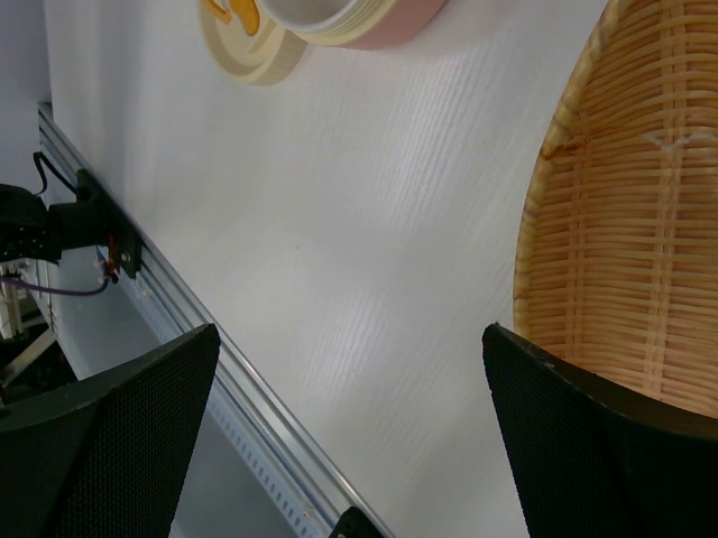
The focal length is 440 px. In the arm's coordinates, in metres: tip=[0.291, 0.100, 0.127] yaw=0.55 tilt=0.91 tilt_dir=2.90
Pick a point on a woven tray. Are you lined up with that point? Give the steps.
Woven tray: at (617, 280)
Going straight down, the gripper lands at: (497, 266)
Offset right in the picture ≈ 0.058 m
Offset up in the picture ≈ 0.007 m (as if seen from straight overhead; perspective puts the point's pixel below the landing spot)
Picture right, in the arm's axes = (cos(yaw), sin(yaw)) = (cos(0.55), sin(0.55)) = (0.853, 0.523)
Picture up, in the arm's axes = (-sin(yaw), cos(yaw)) = (-0.523, 0.853)
Move = offset right * picture right + offset up * picture up = 0.058 * (0.853, 0.523) + 0.007 * (-0.523, 0.853) = (0.046, 0.036) m
New position = tip + move = (0.291, 0.100) + (0.046, 0.036) = (0.337, 0.136) m
Distance to move = sqrt(0.046^2 + 0.036^2) = 0.058 m
Lined up (within 0.02 m)? 0.058 >= 0.02, so no
